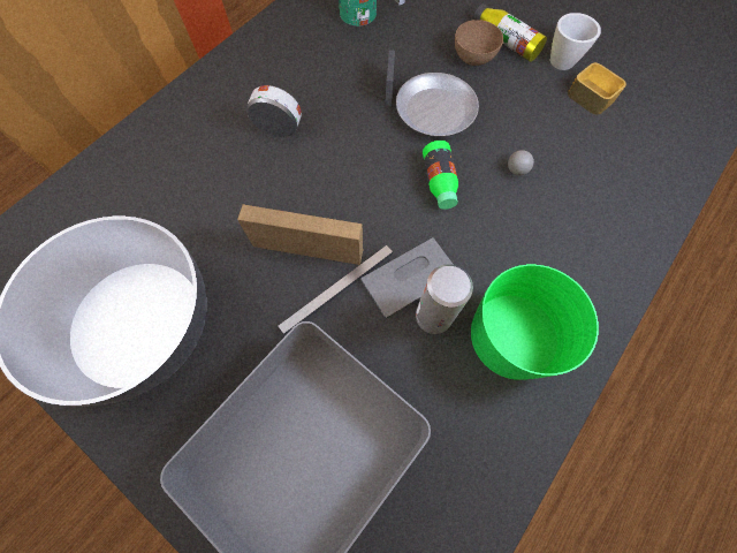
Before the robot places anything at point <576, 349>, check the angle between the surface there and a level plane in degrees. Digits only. 85
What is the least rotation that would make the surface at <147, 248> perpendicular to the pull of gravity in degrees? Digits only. 68
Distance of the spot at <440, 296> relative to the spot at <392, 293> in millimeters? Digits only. 143
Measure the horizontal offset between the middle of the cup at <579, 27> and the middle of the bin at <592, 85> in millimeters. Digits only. 96
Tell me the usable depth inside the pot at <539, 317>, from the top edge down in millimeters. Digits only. 93
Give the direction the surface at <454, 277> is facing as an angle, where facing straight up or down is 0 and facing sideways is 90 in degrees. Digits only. 0
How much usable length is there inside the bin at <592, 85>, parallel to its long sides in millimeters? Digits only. 66
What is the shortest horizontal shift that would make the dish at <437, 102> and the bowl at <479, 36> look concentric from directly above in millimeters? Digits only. 156
